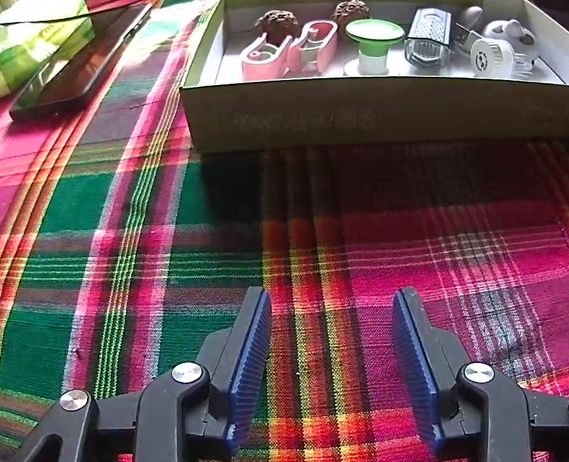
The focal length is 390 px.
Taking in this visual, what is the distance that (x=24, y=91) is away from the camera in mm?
233

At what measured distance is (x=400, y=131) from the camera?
0.550ft

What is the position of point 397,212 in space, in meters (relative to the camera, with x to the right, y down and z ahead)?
(0.045, -0.007, 0.151)

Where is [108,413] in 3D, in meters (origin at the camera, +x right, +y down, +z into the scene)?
(-0.040, 0.040, 0.073)

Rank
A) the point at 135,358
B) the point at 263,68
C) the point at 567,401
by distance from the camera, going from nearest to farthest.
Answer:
the point at 567,401, the point at 135,358, the point at 263,68

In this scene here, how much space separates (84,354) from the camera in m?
0.124

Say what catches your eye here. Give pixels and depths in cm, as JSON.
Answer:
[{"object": "plaid cloth", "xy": [395, 226], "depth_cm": 14.7}, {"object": "cardboard tray", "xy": [395, 116], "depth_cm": 16.0}]

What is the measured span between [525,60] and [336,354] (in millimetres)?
230

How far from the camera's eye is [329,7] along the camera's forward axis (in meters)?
0.247

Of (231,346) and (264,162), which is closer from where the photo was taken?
(231,346)

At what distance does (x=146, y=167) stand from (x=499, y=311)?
0.166 metres

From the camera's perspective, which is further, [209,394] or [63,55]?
[63,55]

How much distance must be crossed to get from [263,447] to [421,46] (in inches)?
8.63

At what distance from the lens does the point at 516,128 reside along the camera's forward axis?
6.43 inches

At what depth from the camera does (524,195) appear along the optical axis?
151mm

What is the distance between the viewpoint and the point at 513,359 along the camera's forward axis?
0.356 feet

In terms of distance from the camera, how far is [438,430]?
0.214 ft

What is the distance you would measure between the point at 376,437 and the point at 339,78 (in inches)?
5.15
